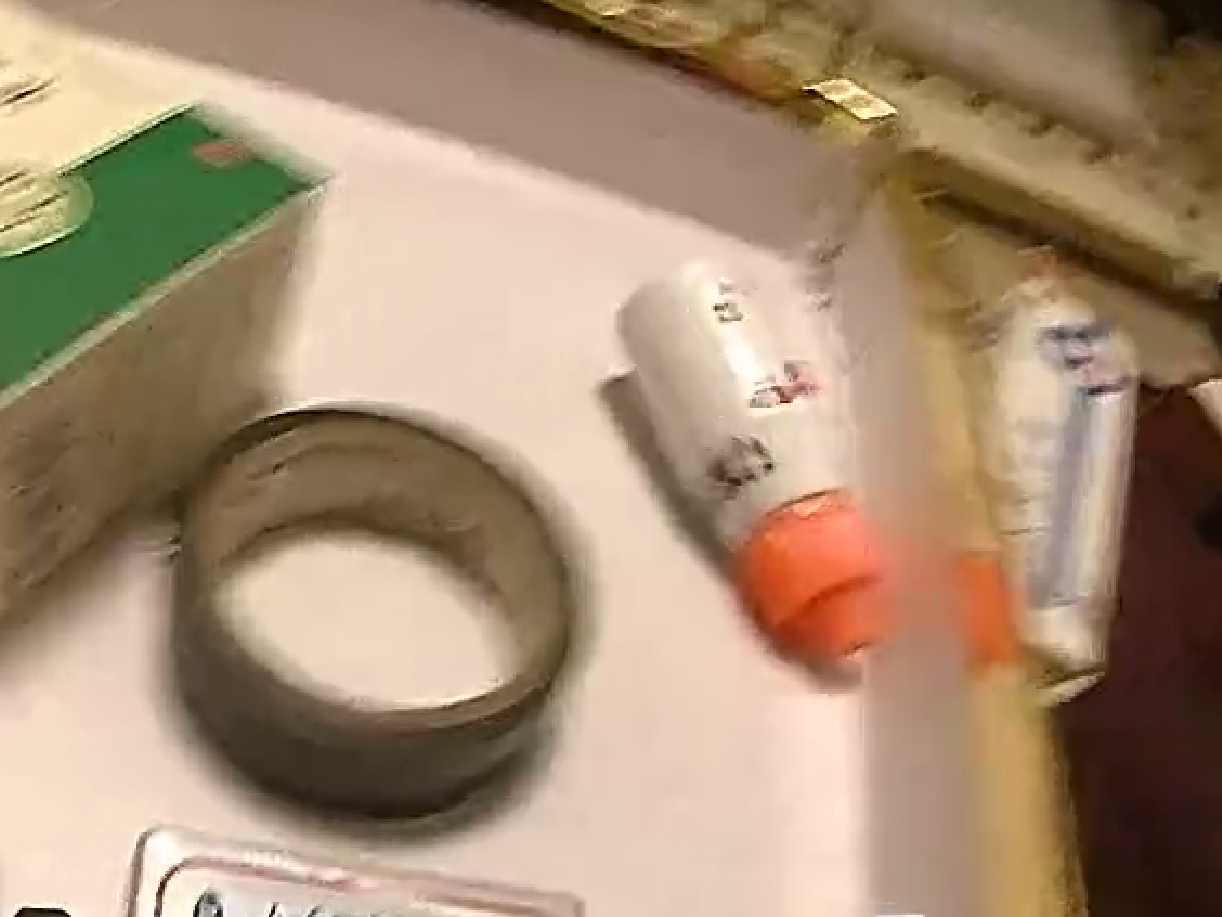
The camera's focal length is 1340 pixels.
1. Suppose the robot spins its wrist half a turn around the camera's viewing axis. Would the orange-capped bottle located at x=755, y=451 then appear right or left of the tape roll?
left
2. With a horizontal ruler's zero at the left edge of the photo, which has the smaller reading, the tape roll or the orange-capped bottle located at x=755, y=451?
the tape roll
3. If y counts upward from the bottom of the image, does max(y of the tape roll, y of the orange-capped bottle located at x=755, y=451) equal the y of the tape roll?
no
